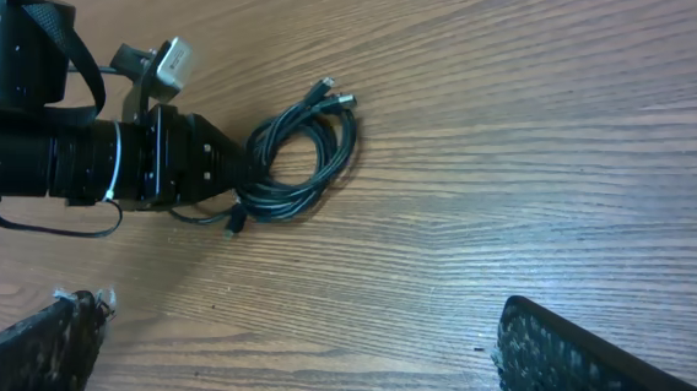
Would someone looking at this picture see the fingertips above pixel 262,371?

yes

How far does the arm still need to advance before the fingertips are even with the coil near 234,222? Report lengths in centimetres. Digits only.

22.9

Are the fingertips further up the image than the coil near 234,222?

no

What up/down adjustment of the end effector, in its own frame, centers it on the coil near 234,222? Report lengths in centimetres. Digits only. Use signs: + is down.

11.9

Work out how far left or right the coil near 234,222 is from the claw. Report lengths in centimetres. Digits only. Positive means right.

-6.5

